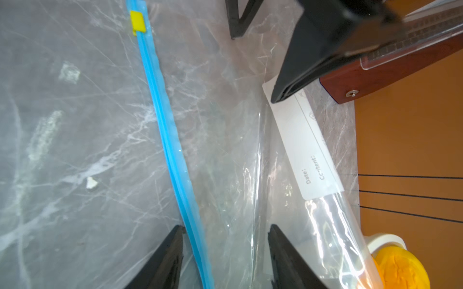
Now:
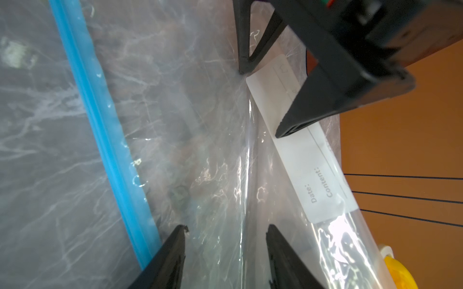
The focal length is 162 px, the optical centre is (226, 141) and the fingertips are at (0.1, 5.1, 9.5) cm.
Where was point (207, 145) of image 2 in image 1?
[236, 141]
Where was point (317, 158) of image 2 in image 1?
[313, 146]
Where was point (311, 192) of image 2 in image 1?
[307, 175]
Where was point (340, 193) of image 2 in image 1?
[330, 176]
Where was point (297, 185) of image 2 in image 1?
[295, 170]
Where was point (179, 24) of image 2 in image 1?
[217, 54]
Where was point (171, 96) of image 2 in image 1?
[214, 106]
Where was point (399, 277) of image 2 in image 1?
[408, 263]
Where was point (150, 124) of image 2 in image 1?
[201, 125]
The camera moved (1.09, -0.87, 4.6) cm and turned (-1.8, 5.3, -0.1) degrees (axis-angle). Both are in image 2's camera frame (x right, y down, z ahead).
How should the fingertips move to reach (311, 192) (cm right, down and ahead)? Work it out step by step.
In image 1: (307, 175)
Lens distortion: small, but non-square pixels can throw off triangulation
Estimated depth: about 12.0 cm
Right of the camera: about 6.3 cm
Down from the camera: about 3.5 cm
From the fingertips = (right, down, depth) - fingertips = (6.3, 3.5, 12.0) - (0.1, 5.1, 9.5) = (6.2, -1.6, 2.5) cm
Between the fingers? no
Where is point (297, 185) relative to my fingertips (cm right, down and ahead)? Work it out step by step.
In image 1: (295, 170)
Lens distortion: small
With the camera's turn undone = (295, 170) rotated by (1.8, -5.3, 0.1) degrees = (278, 164)
Disparity in y = 164 - 185 = -21 px
Pixels from centre = 164 - 141 = 23 px
Depth = (focal length * move down - pixels from centre * move ahead) / disparity = (162 * (-0.87) - 23 * 4.6) / (-21) = (-140.94 - 105.8) / (-21) = -246.74 / (-21) = 11.7 cm
Right of the camera: about 5.2 cm
Down from the camera: about 3.0 cm
From the fingertips = (right, down, depth) - fingertips = (5.2, 3.0, 11.7) - (0.1, 5.1, 9.5) = (5.1, -2.1, 2.2) cm
Between the fingers? no
